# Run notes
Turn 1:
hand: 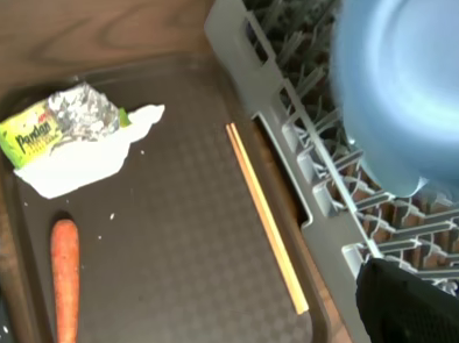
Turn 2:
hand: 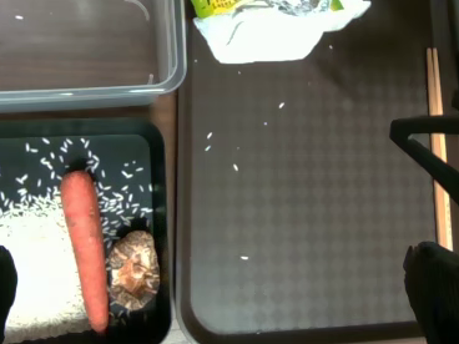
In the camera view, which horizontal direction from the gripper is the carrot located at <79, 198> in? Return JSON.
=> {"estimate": "left"}
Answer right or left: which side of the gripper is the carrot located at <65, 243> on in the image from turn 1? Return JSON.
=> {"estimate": "left"}
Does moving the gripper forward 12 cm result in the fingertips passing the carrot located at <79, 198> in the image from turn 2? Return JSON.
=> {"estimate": false}
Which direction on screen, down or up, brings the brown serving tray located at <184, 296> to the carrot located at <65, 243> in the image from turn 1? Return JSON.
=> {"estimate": "up"}
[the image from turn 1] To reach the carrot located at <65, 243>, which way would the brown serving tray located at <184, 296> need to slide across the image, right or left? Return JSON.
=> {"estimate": "left"}
